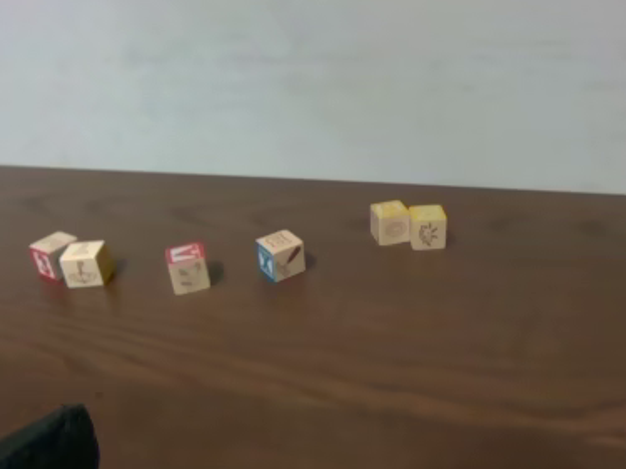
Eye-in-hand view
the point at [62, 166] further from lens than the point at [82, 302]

yes

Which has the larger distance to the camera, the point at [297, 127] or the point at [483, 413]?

the point at [297, 127]

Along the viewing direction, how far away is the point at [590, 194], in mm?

552 mm

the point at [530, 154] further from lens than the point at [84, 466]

yes

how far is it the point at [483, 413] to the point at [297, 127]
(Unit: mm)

390 mm

